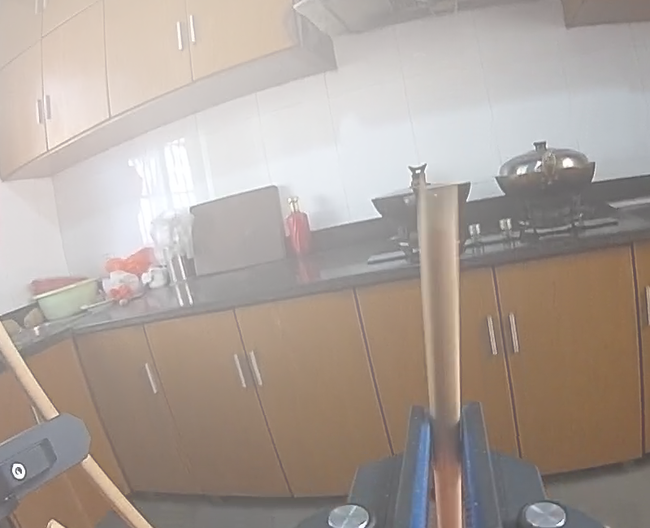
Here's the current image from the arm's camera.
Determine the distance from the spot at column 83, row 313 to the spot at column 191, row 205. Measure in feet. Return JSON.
{"value_ft": 2.2}
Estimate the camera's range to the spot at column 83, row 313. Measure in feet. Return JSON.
{"value_ft": 6.5}
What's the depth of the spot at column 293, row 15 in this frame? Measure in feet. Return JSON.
{"value_ft": 4.9}
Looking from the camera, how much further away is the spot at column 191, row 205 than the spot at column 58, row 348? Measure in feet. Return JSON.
{"value_ft": 1.5}
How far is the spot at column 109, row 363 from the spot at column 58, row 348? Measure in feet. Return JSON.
{"value_ft": 0.7}
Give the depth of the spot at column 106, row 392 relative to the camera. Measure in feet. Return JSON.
{"value_ft": 5.7}
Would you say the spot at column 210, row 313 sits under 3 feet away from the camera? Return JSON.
{"value": false}
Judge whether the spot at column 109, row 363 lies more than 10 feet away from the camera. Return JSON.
{"value": false}
